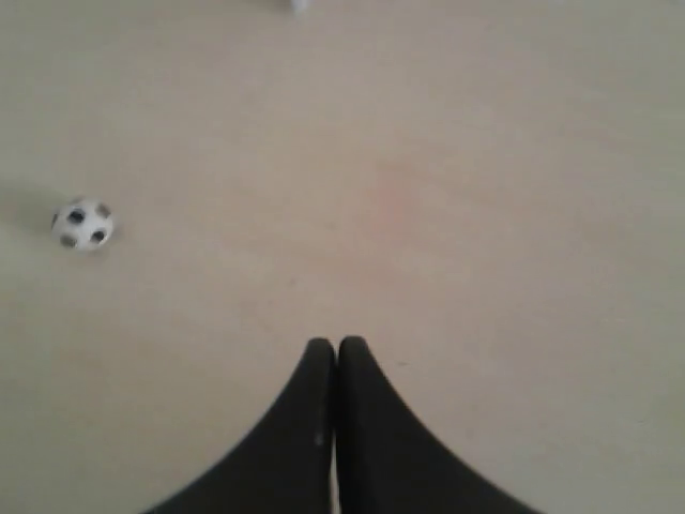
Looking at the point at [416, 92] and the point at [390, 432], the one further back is the point at [416, 92].
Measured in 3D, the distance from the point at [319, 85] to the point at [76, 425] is 29.5 cm.
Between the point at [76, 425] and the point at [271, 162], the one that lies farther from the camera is the point at [271, 162].
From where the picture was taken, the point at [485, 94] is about 41.7 cm away.
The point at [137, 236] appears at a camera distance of 37.3 cm.
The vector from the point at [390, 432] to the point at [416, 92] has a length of 37.3 cm.
